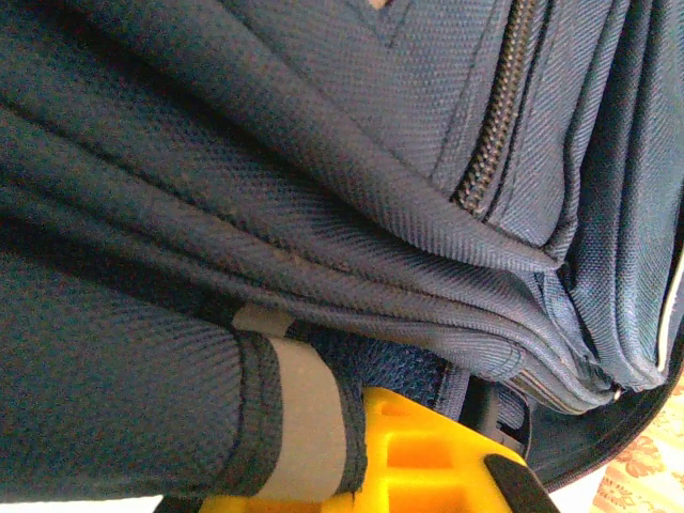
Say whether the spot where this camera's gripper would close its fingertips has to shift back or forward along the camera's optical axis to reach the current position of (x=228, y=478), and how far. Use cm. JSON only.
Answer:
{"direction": "back", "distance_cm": 4.7}

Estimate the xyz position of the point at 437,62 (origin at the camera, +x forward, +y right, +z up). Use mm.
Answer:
(75, 17, 35)

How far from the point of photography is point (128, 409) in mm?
45

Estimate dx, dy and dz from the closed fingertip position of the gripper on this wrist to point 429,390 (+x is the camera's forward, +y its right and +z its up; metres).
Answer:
(0.020, 0.021, -0.002)

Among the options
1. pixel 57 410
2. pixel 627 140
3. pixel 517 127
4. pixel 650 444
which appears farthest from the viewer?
pixel 650 444

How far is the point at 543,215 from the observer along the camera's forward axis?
108mm

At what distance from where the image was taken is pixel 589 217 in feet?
0.416

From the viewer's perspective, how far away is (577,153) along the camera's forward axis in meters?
0.114

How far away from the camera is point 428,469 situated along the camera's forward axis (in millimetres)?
61

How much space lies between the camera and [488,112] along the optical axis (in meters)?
0.089

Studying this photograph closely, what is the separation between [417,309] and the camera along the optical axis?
90 mm

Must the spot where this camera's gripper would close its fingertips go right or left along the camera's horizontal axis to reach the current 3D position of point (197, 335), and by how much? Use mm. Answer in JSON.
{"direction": "left", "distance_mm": 22}

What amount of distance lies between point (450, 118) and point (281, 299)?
4.8 centimetres

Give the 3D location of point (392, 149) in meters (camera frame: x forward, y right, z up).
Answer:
(0.074, 0.008, 0.019)

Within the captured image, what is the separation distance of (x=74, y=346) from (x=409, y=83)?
0.211 feet

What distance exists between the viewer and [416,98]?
0.075 m

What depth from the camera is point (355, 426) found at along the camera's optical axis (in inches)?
2.29

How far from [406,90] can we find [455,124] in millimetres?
15

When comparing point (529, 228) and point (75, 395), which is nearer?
point (75, 395)

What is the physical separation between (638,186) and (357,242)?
0.308 feet

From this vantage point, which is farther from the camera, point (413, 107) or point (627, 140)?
point (627, 140)

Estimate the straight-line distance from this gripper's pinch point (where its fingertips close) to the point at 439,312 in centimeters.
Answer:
2.9

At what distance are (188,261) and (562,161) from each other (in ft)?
0.333

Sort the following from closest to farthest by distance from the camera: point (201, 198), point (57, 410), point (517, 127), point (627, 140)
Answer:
point (57, 410), point (201, 198), point (517, 127), point (627, 140)

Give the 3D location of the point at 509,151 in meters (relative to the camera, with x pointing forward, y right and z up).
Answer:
(0.094, 0.037, 0.024)

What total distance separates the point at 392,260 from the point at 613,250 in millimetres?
84

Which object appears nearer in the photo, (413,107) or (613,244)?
(413,107)
